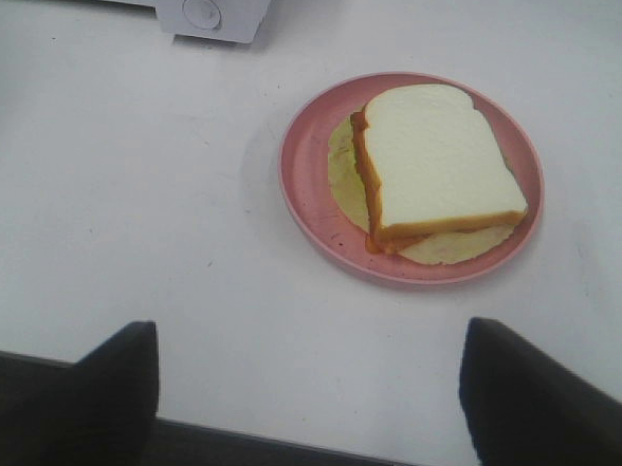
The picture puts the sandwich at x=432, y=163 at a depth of 39.5 centimetres.
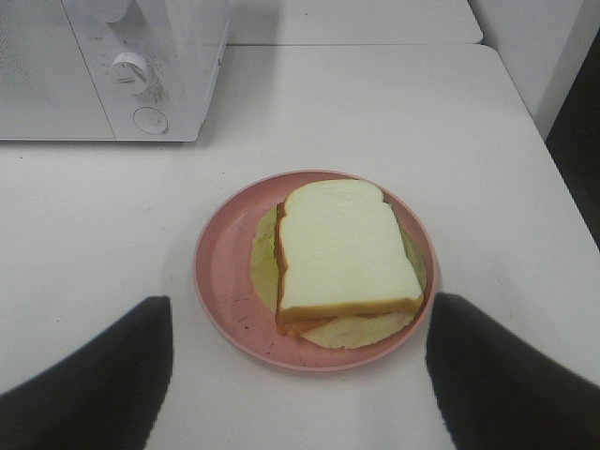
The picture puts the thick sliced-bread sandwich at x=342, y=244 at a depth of 38.2 centimetres.
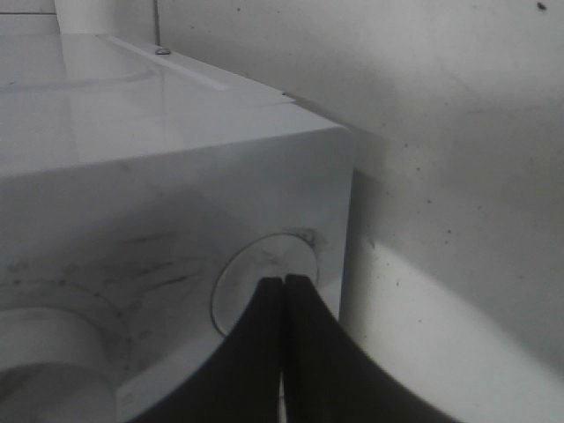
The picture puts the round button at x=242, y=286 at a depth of 12.1 centimetres.
